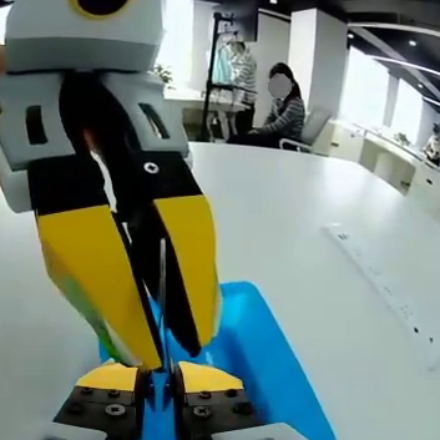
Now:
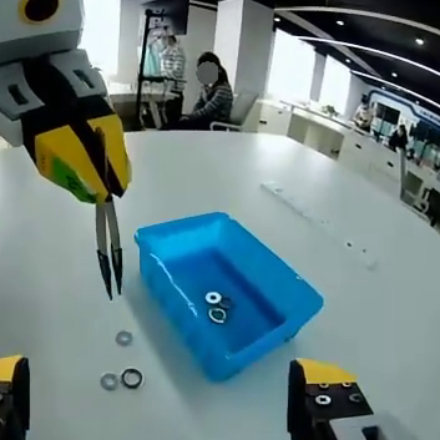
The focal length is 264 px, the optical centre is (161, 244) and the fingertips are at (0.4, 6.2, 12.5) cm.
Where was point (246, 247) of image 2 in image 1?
[267, 340]
